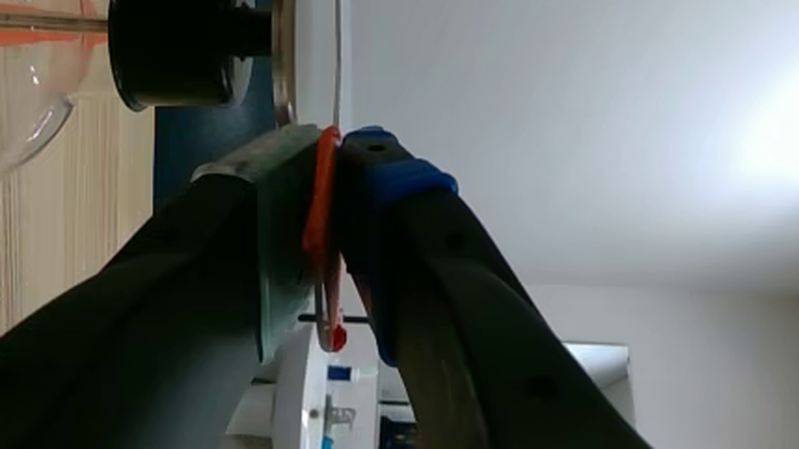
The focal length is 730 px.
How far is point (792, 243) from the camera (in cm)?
214.1
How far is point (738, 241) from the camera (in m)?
2.152
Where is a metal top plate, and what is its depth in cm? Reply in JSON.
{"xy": [291, 27], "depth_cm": 15.1}
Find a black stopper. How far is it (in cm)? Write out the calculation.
Location: (183, 27)
Opposite edges: (108, 26), (270, 26)
Span in the image = 270 - 108 = 162 px
Real span: about 3.4 cm
Depth = focal length * real span / span in the image = 730 * 3.4 / 162 = 15.3 cm
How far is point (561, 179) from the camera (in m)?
1.890
